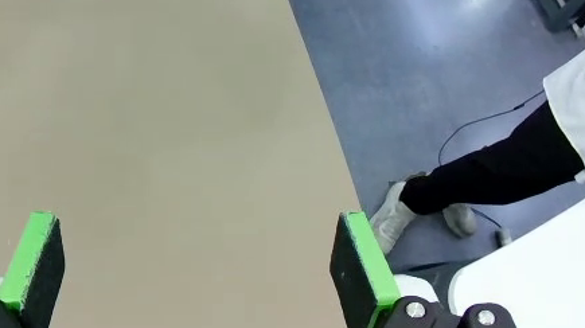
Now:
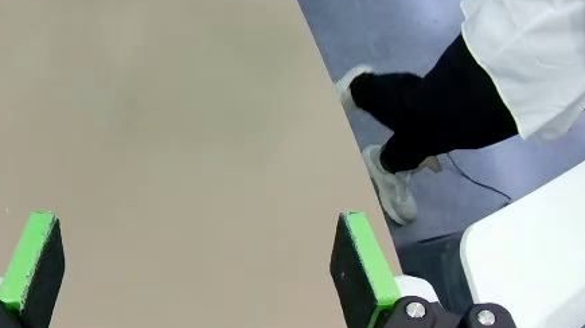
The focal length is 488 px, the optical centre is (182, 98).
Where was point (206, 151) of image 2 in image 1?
[207, 193]
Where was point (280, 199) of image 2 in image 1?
[277, 242]
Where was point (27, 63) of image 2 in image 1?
[31, 96]
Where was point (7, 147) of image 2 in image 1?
[10, 181]
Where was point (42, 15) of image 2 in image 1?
[48, 46]
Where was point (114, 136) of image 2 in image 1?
[117, 175]
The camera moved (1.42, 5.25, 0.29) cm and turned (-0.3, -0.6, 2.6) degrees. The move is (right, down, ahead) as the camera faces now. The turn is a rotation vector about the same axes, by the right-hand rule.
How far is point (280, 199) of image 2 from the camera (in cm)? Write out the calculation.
Same point in image 1: (277, 242)
Lens distortion: too large to triangulate
Estimated depth ≈ 63.4 cm
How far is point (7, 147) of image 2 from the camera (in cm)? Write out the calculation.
Same point in image 1: (10, 181)
Lens distortion: too large to triangulate
Estimated depth ≈ 60.9 cm
